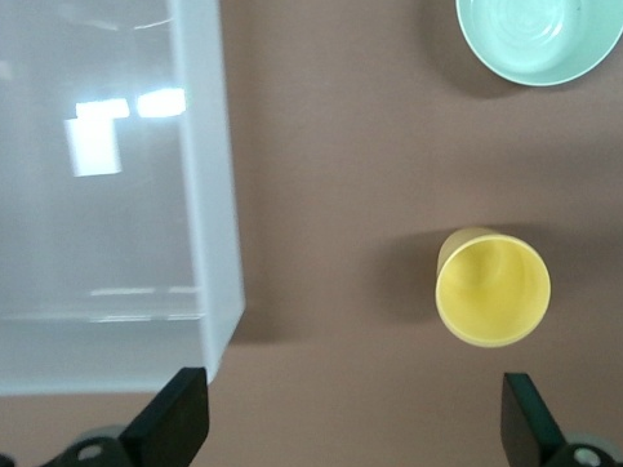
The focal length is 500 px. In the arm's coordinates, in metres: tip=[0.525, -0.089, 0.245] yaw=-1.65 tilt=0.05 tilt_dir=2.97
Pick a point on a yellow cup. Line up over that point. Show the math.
Yellow cup: pixel (493, 276)
Where the gripper would land: (376, 245)
Error right in the image ≈ 0.096 m
Error up in the image ≈ -0.027 m
Image right, in the arm's axes = (cos(yaw), sin(yaw)) = (cos(-1.65), sin(-1.65)) = (-0.079, -0.997)
Image up, in the arm's axes = (-sin(yaw), cos(yaw)) = (0.997, -0.079)
Move = error right × image right + error up × image up = 0.096 × (-0.079, -0.997) + (-0.027) × (0.997, -0.079) = (-0.035, -0.094) m
New position = tip + move = (0.525, -0.089) + (-0.035, -0.094) = (0.490, -0.183) m
Distance to move = √((-0.035)² + (-0.094)²) = 0.100 m
Lined up to begin with (within 0.02 m)? 0.100 ≥ 0.02, so no
